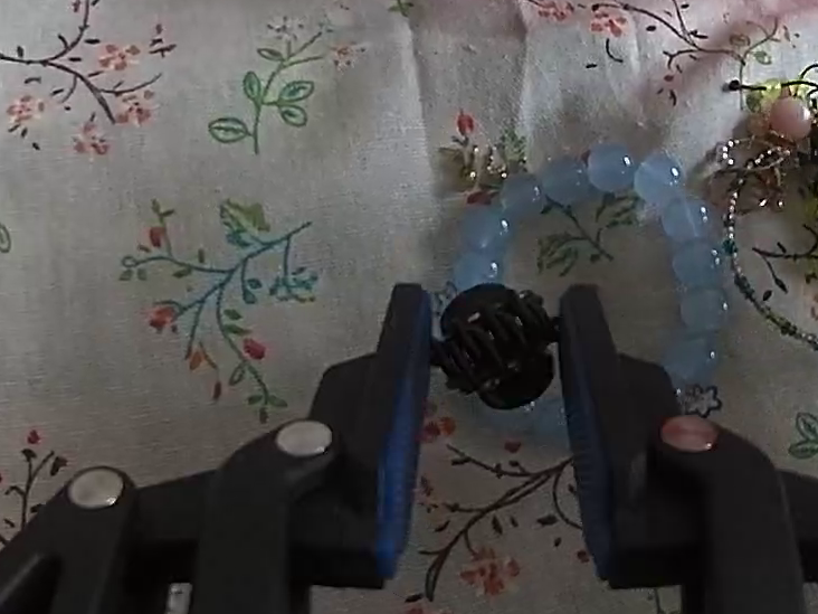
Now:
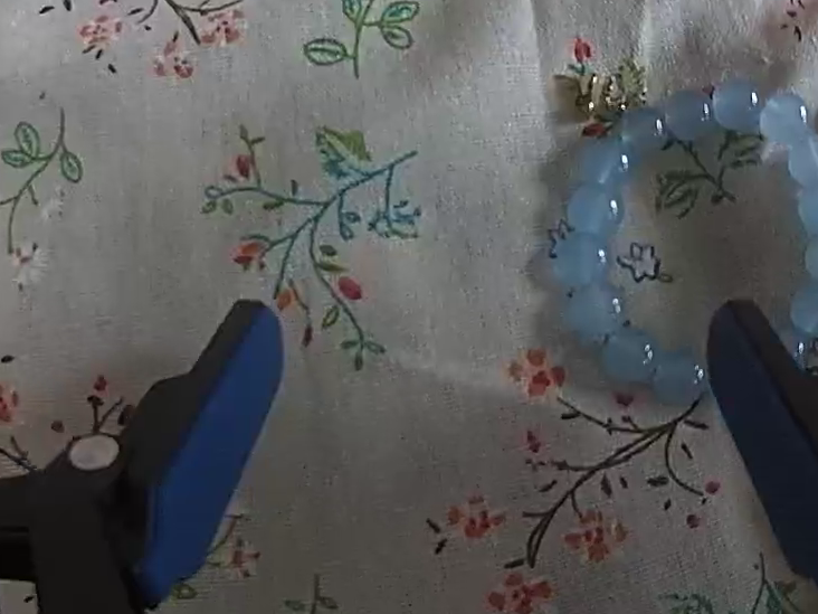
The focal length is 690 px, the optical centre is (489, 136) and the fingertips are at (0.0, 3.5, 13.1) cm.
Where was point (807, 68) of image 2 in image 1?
[681, 131]
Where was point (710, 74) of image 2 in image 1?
[587, 140]
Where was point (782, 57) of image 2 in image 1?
[657, 121]
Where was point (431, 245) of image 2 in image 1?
[326, 308]
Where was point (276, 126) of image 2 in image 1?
[184, 200]
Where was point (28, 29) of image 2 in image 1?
out of view
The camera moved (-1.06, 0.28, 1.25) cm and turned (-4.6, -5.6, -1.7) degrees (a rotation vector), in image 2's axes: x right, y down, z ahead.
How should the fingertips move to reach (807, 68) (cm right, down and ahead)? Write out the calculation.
In image 1: (681, 131)
Lens distortion: too large to triangulate
Depth ≈ 15.3 cm
Right of the camera ≈ 7.6 cm
Down from the camera ≈ -1.6 cm
From the fingertips = (right, down, depth) - fingertips = (7.6, -1.6, 15.3) - (0.0, 3.5, 13.1) = (7.6, -5.1, 2.2) cm
Would the fingertips close on that exact spot? no
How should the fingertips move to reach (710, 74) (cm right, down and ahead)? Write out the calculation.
In image 1: (587, 140)
Lens distortion: too large to triangulate
Depth ≈ 15.8 cm
Right of the camera ≈ 5.3 cm
Down from the camera ≈ -1.5 cm
From the fingertips = (right, down, depth) - fingertips = (5.3, -1.5, 15.8) - (0.0, 3.5, 13.1) = (5.3, -5.0, 2.7) cm
Would the fingertips close on that exact spot? no
